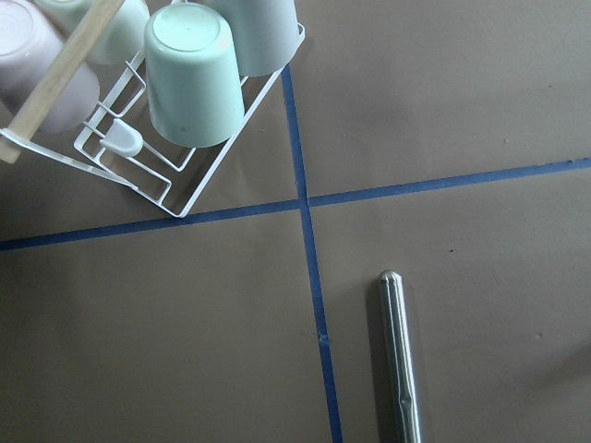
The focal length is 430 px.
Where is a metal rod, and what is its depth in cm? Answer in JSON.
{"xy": [404, 399], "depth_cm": 39.3}
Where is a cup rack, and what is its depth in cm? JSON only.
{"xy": [167, 173], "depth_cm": 43.3}
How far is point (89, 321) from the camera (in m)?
0.426
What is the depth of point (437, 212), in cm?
42.2
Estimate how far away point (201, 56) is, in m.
0.281
